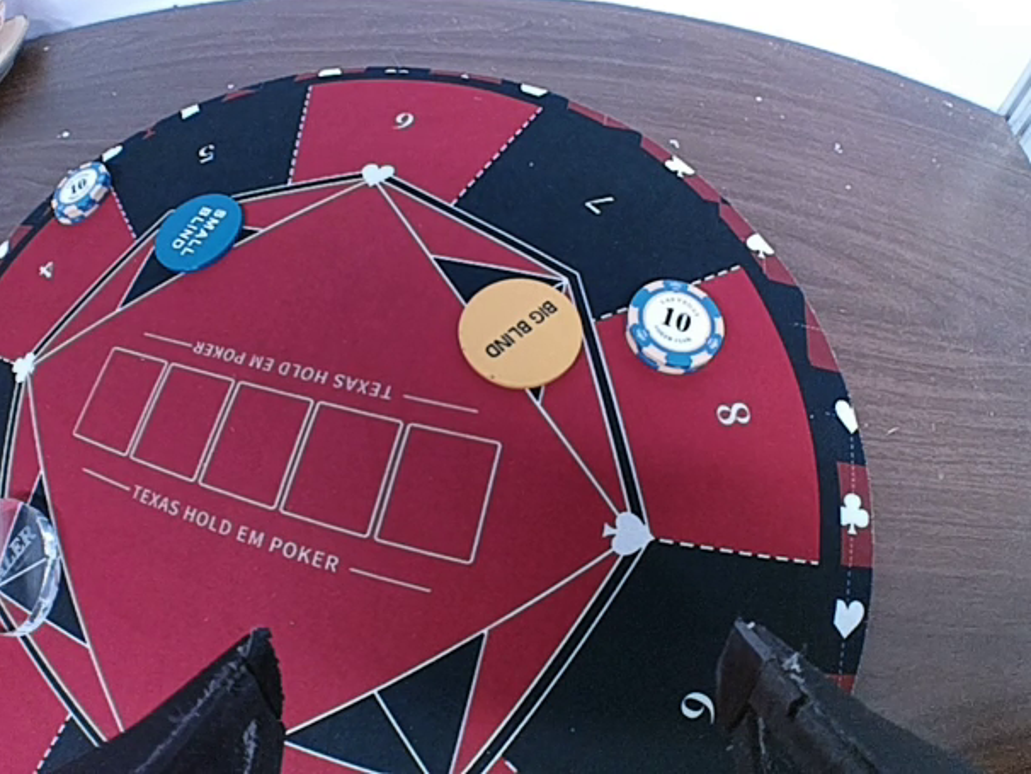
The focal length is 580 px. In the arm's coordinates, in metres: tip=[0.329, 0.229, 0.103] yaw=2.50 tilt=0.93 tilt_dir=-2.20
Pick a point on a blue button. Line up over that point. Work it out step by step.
Blue button: pixel (201, 230)
Spot straight below the gripper: (508, 665)
Offset right in the picture ≈ -0.147 m
Offset up in the picture ≈ 0.186 m
Picture right, in the arm's axes = (cos(yaw), sin(yaw)) = (cos(2.50), sin(2.50)) = (-0.801, 0.598)
Picture up, in the arm's axes = (-sin(yaw), cos(yaw)) = (-0.598, -0.801)
Move = offset right × picture right + offset up × picture up = -0.147 × (-0.801, 0.598) + 0.186 × (-0.598, -0.801) = (0.007, -0.237) m
Target = tip + move = (0.329, 0.229) + (0.007, -0.237) = (0.336, -0.008) m
Distance to move = √(0.007² + (-0.237)²) = 0.237 m
Lined up before moving (within 0.02 m)? 0.237 ≥ 0.02, so no
